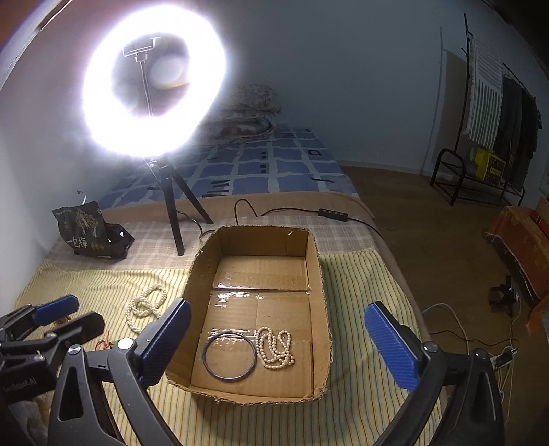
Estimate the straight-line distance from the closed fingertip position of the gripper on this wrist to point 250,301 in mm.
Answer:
194

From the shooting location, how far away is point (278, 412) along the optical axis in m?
0.189

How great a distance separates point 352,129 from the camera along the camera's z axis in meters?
1.426

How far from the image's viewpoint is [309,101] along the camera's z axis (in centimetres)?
128.8

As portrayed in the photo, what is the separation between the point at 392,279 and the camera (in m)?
0.327

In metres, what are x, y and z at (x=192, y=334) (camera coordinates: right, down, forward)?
(-0.112, 0.128, 0.247)

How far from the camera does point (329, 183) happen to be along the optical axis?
0.658 metres

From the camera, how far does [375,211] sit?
3.674 feet

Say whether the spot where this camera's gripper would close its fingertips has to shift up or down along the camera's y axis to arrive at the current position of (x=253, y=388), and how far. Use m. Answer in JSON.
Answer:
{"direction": "down", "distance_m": 0.145}

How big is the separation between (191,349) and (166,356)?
0.194 meters

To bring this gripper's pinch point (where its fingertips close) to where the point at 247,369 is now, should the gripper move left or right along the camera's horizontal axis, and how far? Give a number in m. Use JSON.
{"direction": "left", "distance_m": 0.037}

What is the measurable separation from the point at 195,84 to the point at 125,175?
34.41 inches

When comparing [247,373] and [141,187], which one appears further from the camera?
[141,187]

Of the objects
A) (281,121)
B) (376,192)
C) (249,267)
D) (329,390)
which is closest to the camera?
(329,390)

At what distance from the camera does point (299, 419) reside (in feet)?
0.595

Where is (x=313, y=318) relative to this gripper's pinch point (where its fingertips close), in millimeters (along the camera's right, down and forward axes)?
(51, 73, 144)

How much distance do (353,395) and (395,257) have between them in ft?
2.586

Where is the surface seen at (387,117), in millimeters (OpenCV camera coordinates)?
(903, -980, 1329)

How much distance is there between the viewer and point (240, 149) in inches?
37.51

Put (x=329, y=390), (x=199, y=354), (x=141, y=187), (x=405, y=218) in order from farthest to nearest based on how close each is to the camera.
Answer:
(x=405, y=218)
(x=141, y=187)
(x=199, y=354)
(x=329, y=390)

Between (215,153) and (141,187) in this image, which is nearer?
(141,187)

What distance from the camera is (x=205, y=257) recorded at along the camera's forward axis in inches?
12.64

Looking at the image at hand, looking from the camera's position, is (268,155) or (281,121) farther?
(281,121)

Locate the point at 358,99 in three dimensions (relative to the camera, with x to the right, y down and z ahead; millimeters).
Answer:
(621, -1053, 1255)

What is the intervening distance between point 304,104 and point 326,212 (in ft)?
4.033

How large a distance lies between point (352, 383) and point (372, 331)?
0.609 feet

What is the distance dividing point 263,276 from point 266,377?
0.551ft
